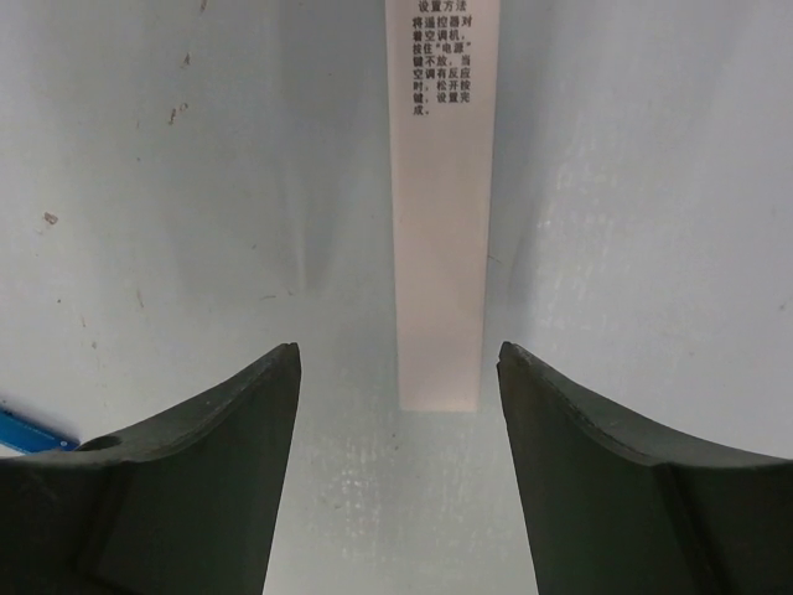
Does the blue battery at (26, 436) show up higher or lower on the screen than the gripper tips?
Lower
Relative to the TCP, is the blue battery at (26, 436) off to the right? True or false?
False
